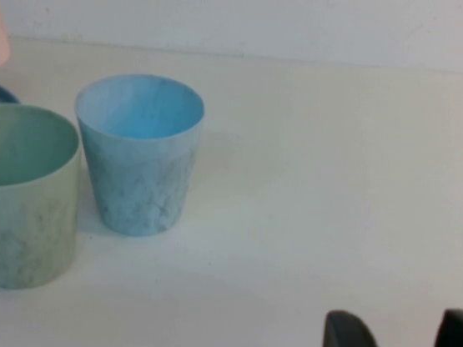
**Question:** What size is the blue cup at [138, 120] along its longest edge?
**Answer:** around 106 mm

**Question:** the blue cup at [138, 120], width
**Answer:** About 69 mm across.

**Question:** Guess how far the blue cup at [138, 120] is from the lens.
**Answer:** It's roughly 349 mm from the lens.

